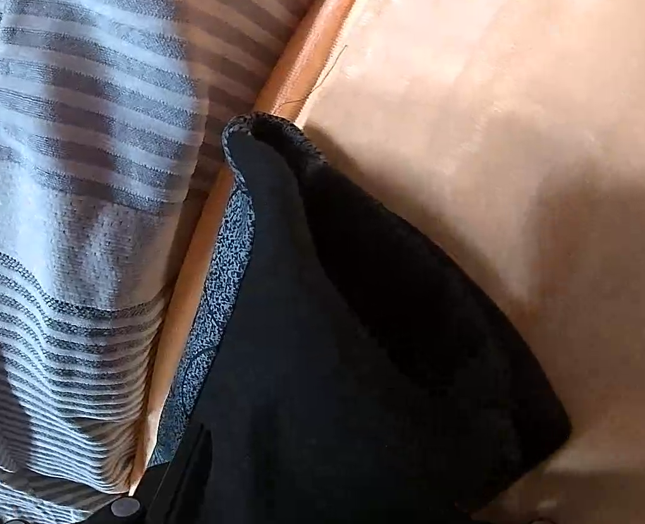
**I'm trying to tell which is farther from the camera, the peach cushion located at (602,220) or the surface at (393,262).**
the surface at (393,262)

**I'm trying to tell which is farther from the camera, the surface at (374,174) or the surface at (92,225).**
the surface at (92,225)

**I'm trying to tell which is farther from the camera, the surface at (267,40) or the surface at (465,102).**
the surface at (267,40)

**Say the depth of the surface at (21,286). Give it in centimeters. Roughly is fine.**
16 cm

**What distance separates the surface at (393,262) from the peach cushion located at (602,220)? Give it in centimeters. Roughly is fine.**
6 cm

